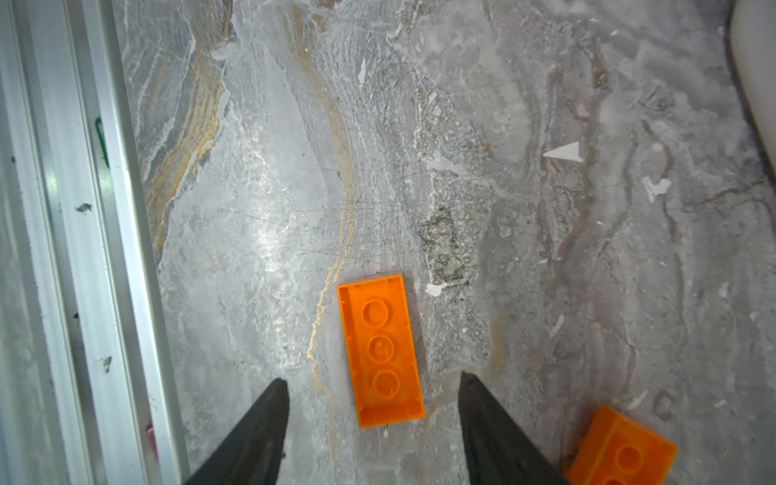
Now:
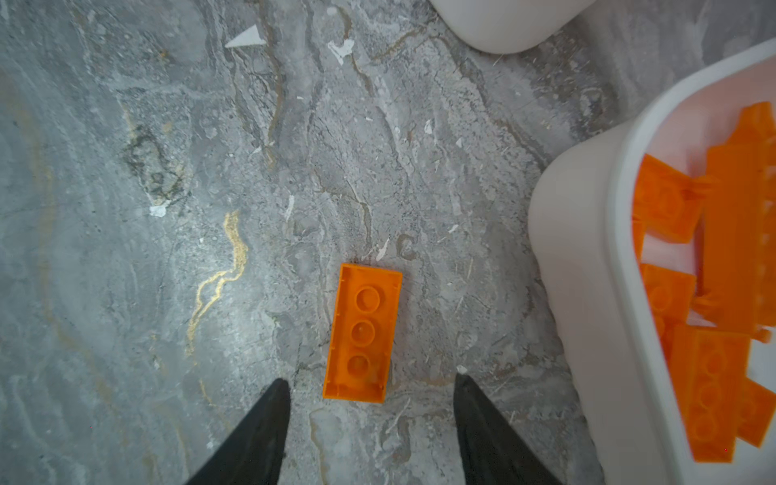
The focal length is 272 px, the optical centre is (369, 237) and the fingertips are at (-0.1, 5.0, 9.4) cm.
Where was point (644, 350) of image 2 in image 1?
out of view
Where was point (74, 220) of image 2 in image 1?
[359, 274]
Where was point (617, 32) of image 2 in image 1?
out of view
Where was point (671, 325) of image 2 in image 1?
out of view
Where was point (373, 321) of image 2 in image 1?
[627, 482]
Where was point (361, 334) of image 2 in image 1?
out of view
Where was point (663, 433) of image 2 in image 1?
out of view
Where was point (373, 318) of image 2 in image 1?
[628, 479]
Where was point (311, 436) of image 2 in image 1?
out of view
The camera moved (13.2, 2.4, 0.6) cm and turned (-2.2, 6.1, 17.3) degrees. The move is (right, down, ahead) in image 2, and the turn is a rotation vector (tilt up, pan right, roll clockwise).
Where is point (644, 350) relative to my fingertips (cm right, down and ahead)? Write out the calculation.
Match in image 1: out of view, so can't triangulate
Depth by eye ~ 9.4 cm
Right of the camera ~ 9.6 cm
Down from the camera ~ 3.7 cm
Offset = (right, down, depth) - fingertips = (9.6, 3.7, 9.4) - (-0.1, 5.0, 9.4) = (9.7, -1.3, 0.0) cm
If I closed now, would that point be between the fingertips? no
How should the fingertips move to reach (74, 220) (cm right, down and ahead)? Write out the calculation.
Match in image 1: (359, 274)
Lens distortion: small
Corrected for the turn = (359, 274) rotated by (2.2, -6.1, -17.3) degrees = (340, 269)
Disparity in x = 340 - 74 = 266 px
Pixels from centre = 340 - 369 = -29 px
Depth = (focal length * move right - pixels from centre * move ahead) / disparity = (272 * 13.2 - (-29) * 0.6) / 266 = (3590.4 - (-17.4)) / 266 = 3607.8 / 266 = 13.6 cm
Right of the camera = (x - centre x) * depth / focal length = (74 - 369) * 13.6 / 272 = -14.8 cm
Down from the camera = (y - centre y) * depth / focal length = (220 - 237) * 13.6 / 272 = -0.8 cm
Offset = (right, down, depth) - fingertips = (-14.8, -0.8, 13.6) - (-0.1, 5.0, 9.4) = (-14.7, -5.8, 4.2) cm
If I closed now, would that point be between the fingertips? no
